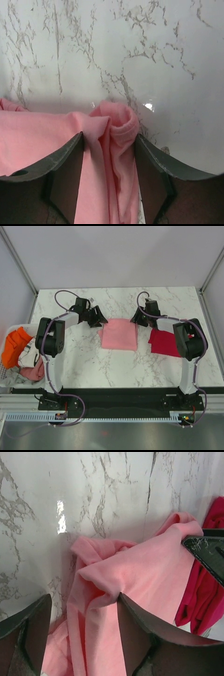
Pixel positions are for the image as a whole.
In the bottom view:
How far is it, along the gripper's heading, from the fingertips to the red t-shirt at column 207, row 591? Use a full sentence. Measured along the approach axis, the fingertips are short of the red t-shirt at column 207, row 591 by 0.118 meters.
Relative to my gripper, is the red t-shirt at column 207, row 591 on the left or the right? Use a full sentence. From the hand's current position, the red t-shirt at column 207, row 591 is to the right.
